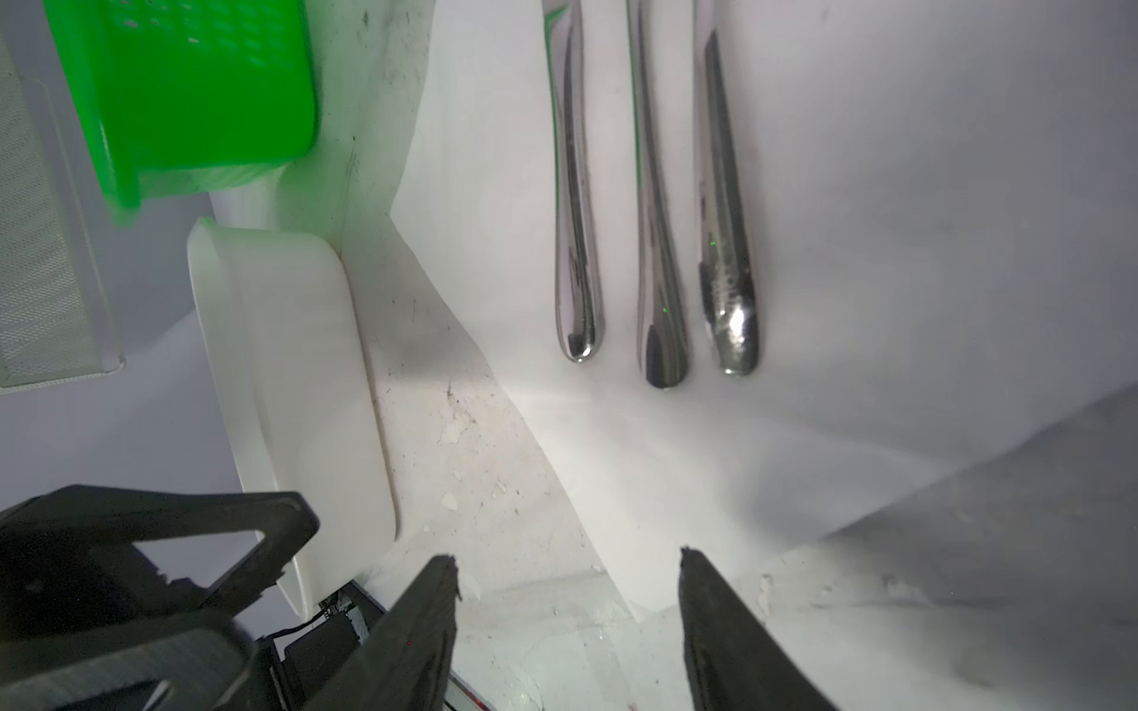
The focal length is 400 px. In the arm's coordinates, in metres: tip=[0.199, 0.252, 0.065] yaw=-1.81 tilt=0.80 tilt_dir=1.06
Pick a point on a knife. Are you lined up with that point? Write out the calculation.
Knife: at (578, 287)
Spot straight below the gripper: (664, 482)
Error right in the picture: about -0.035 m
Error up in the picture: about 0.055 m
Picture right, in the arm's axes = (cos(yaw), sin(yaw)) = (cos(-1.81), sin(-1.81)) = (-0.237, -0.972)
Picture up, in the arm's axes = (-sin(yaw), cos(yaw)) = (0.972, -0.237)
Move = error right * picture right + error up * picture up = -0.035 * (-0.237, -0.972) + 0.055 * (0.972, -0.237) = (0.062, 0.021) m
Target = tip + move = (0.199, 0.252) + (0.062, 0.021) = (0.261, 0.273) m
Length of the move = sqrt(0.062^2 + 0.021^2) = 0.065 m
Lined up (within 0.02 m)? 0.065 >= 0.02, so no
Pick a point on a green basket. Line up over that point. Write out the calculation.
Green basket: at (187, 75)
Spot straight below the gripper: (664, 482)
Error right in the picture: about -0.222 m
Error up in the picture: about 0.138 m
Picture right, in the arm's axes = (cos(yaw), sin(yaw)) = (cos(-1.81), sin(-1.81)) = (-0.237, -0.972)
Picture up, in the arm's axes = (-sin(yaw), cos(yaw)) = (0.972, -0.237)
Move = error right * picture right + error up * picture up = -0.222 * (-0.237, -0.972) + 0.138 * (0.972, -0.237) = (0.187, 0.183) m
Target = tip + move = (0.199, 0.252) + (0.187, 0.183) = (0.386, 0.435) m
Length of the move = sqrt(0.187^2 + 0.183^2) = 0.262 m
Lined up already (within 0.02 m)? 0.262 >= 0.02, so no
